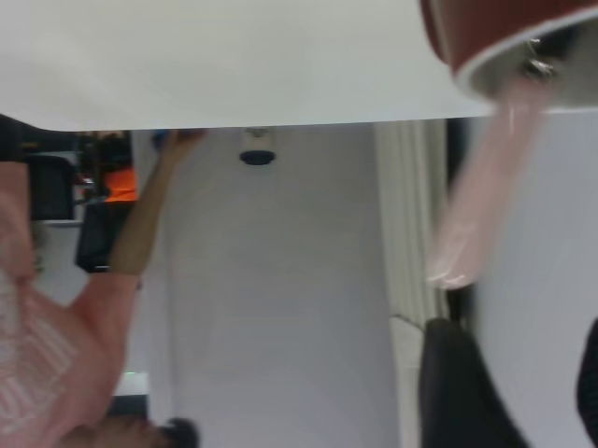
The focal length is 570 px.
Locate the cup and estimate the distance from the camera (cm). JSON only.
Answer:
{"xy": [485, 28], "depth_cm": 8.5}

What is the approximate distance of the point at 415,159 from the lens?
109.7 centimetres

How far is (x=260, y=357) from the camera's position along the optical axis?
1.47 meters

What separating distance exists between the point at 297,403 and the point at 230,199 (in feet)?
1.82

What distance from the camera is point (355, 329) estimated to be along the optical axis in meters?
1.47

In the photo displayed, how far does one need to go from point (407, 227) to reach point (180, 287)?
638 mm

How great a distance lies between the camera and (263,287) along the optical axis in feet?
4.84

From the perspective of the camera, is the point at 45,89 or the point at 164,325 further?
the point at 164,325

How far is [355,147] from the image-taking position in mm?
1476

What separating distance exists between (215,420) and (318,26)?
128.0cm

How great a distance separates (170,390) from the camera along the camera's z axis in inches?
57.93

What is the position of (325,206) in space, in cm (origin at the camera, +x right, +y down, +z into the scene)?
(5.2, -6.3, 147.5)

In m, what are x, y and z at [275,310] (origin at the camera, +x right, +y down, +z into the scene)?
(-0.078, 0.205, 1.472)

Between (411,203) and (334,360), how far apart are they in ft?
1.75

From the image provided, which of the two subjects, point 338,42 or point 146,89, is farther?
point 146,89

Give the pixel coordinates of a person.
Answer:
(55, 326)

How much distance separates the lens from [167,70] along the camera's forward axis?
45.4 cm

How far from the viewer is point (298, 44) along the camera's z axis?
40.5 centimetres

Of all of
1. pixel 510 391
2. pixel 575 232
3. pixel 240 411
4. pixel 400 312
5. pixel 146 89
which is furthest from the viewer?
pixel 240 411
